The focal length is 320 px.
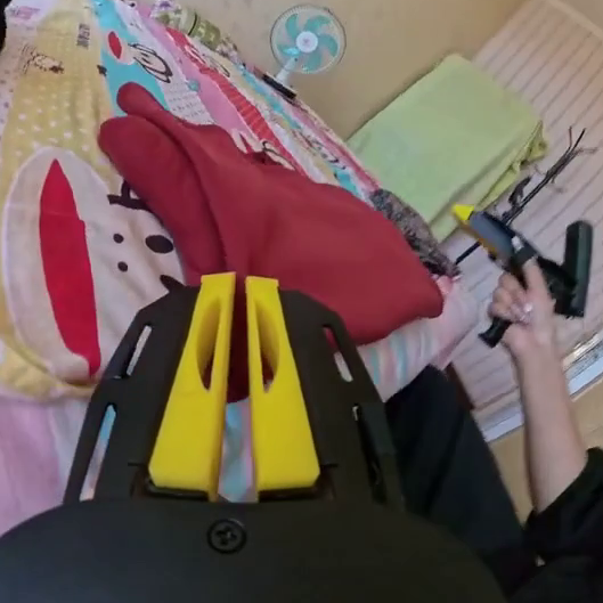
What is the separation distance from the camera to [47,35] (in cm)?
34.0

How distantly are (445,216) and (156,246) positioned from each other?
9.133 feet

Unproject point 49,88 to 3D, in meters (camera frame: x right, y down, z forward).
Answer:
(-0.308, -0.274, 0.268)

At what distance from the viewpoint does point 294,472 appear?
6.6 centimetres

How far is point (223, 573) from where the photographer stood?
0.135 ft

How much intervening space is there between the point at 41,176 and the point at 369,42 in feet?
8.926

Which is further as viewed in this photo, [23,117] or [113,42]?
[113,42]

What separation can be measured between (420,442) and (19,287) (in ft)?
1.982

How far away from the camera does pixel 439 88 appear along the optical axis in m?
2.429

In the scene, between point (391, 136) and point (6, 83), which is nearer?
point (6, 83)

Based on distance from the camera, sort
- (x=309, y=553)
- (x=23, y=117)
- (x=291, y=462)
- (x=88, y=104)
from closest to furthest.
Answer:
1. (x=309, y=553)
2. (x=291, y=462)
3. (x=23, y=117)
4. (x=88, y=104)

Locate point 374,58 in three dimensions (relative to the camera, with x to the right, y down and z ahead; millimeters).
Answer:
(673, -1930, 2155)

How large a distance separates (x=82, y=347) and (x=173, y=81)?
732mm

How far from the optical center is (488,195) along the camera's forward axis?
2.520 m

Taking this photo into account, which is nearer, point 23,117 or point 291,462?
point 291,462

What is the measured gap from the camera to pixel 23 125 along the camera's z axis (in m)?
0.210

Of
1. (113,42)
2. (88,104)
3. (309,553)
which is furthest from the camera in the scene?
(113,42)

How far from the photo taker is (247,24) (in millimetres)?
1511

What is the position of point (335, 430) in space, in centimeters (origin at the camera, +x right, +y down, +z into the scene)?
(0.9, 3.1, 7.5)

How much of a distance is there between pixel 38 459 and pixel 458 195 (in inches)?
115.65

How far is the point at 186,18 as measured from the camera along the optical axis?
1.168 metres

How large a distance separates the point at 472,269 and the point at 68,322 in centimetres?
333.5

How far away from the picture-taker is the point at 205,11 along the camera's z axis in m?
1.323
